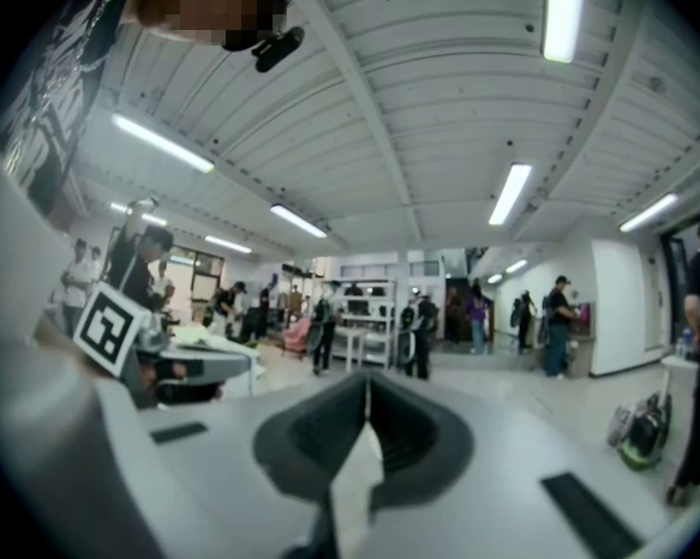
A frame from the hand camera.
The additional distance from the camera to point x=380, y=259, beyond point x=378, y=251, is 2.6 ft.
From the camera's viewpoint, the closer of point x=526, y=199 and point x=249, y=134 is point x=249, y=134.
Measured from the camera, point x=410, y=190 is 7.7 ft away.
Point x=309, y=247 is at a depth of 17.1 ft.
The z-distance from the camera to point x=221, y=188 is 8.0 ft.
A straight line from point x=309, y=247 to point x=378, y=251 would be 7.0 ft long.
